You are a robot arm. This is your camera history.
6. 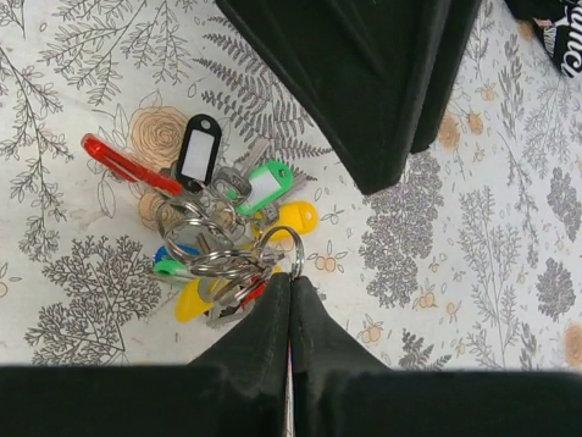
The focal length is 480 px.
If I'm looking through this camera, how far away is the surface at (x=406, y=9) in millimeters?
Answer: Around 108 mm.
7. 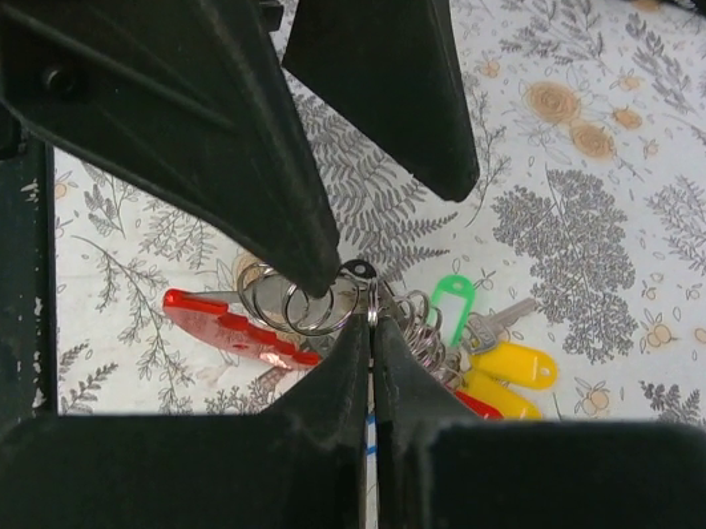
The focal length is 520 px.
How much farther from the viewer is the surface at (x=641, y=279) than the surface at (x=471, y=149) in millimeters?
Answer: Around 161 mm.
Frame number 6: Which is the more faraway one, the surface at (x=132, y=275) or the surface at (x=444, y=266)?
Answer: The surface at (x=444, y=266).
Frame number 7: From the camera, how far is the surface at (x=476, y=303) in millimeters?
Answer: Around 293 mm.
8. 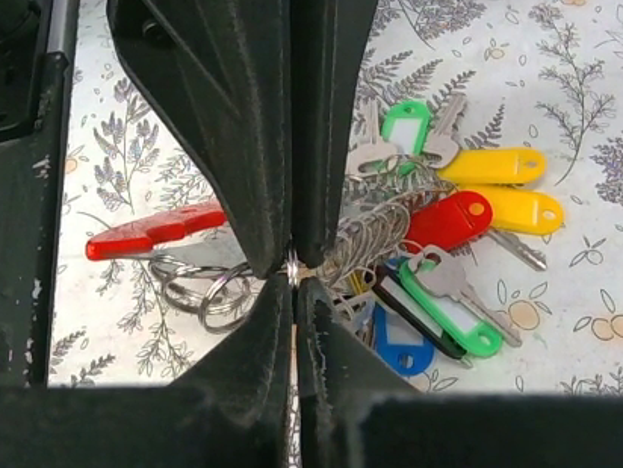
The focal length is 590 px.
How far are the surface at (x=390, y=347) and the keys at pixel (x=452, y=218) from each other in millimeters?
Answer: Around 57 mm.
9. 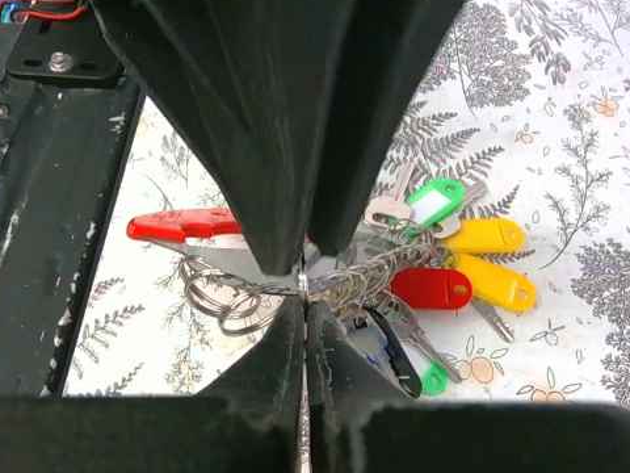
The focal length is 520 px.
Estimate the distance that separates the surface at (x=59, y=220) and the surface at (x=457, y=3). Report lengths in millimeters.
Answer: Around 242 mm.
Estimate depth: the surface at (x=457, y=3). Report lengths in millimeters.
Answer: Around 101 mm.
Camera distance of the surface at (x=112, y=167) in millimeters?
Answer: Around 294 mm.
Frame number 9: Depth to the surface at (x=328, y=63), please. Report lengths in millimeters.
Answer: Around 93 mm.
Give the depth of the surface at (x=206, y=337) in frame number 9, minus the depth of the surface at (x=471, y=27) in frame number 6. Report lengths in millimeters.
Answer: 105 mm.
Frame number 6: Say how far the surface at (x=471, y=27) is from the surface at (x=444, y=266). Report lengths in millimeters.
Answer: Around 262 mm.
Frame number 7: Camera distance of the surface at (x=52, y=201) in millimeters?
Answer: Around 309 mm.
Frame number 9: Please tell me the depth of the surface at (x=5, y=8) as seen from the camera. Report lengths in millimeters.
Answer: Around 362 mm.
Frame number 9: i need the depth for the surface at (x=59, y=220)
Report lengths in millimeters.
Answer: Around 274 mm.
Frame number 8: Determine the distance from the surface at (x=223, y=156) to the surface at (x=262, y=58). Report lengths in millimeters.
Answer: Around 31 mm.
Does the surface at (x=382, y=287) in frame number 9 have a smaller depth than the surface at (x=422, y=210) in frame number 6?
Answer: Yes.
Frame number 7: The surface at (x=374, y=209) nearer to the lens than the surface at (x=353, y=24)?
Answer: No.
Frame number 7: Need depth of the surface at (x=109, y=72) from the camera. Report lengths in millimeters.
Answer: Around 104 mm.
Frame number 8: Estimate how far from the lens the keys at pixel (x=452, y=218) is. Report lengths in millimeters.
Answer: Around 238 mm.
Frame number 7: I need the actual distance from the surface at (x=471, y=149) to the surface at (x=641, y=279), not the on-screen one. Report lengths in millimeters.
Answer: Around 218 mm.
